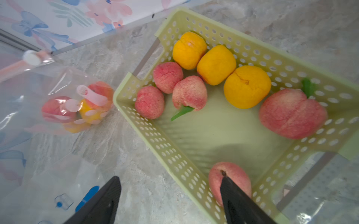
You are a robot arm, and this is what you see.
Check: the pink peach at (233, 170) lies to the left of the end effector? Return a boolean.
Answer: False
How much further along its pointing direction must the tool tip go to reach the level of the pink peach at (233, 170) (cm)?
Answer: 7.0cm
